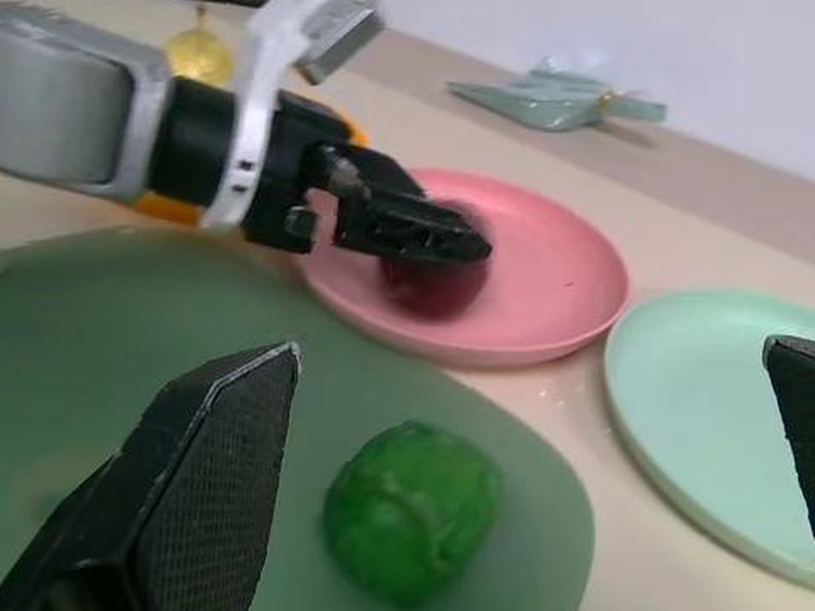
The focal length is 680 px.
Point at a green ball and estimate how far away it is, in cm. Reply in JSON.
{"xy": [412, 504], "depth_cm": 19.1}
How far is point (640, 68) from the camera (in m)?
0.69
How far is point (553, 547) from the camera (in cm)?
24.6
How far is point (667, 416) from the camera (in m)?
0.31
